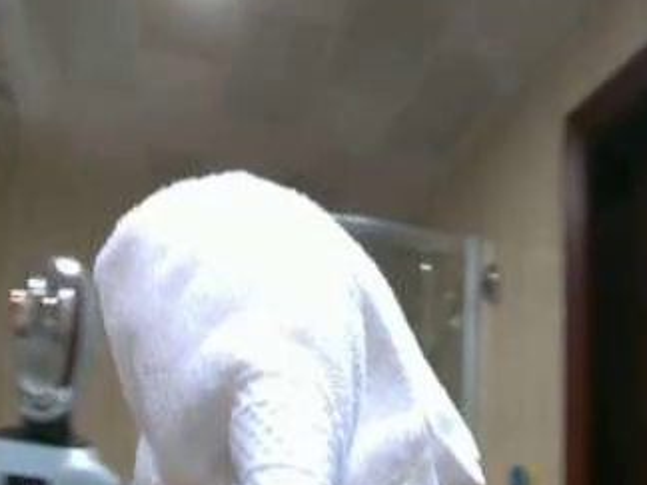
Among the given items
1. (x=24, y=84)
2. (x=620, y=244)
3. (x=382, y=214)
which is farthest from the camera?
(x=382, y=214)

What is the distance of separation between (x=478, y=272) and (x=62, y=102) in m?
1.506

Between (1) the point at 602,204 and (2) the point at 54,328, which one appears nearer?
(2) the point at 54,328

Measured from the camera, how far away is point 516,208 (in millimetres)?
2025

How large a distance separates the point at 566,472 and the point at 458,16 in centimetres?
94.5

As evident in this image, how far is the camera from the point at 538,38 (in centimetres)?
195.7

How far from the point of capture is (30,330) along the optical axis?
3.254 feet

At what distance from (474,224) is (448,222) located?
217 mm

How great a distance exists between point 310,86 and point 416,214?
0.837 metres

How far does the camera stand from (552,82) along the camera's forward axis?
1940 millimetres

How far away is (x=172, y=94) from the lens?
2241mm

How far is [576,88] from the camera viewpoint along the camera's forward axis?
1.820 m

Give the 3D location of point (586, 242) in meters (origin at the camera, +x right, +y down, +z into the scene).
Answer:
(0.621, 0.004, 1.653)

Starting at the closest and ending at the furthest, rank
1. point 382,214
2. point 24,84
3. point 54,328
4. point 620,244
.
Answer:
point 54,328 < point 620,244 < point 24,84 < point 382,214

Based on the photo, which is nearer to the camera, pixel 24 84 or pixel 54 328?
pixel 54 328

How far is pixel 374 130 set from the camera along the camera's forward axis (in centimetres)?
236.4

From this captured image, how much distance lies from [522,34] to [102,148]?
154.7cm

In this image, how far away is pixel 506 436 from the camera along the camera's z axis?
6.224 feet

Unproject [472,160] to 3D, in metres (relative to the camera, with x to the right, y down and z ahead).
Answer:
(0.503, -0.209, 2.350)

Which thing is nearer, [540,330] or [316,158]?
[540,330]

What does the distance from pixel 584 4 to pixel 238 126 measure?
3.720 feet

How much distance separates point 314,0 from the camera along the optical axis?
73.29 inches

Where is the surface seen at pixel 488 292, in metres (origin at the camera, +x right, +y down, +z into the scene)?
(0.508, 0.120, 2.116)
